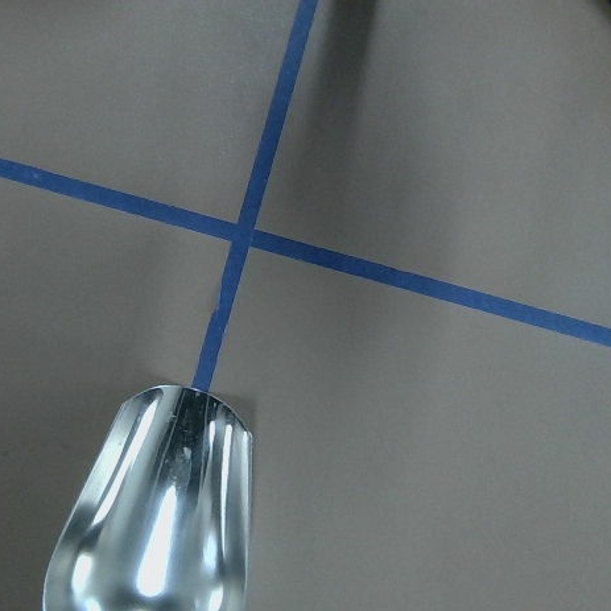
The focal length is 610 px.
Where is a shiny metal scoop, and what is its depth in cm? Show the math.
Location: (149, 560)
Edge pixels: (75, 507), (248, 515)
Span in the image = √((248 - 75)² + (515 - 507)²) = 173 px
Actual span ≈ 8.8 cm
Depth = focal length × actual span / span in the image = 610 × 8.8 / 173 = 31.0 cm
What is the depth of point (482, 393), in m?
0.34
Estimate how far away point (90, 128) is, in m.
0.33
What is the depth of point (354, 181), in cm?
33.7
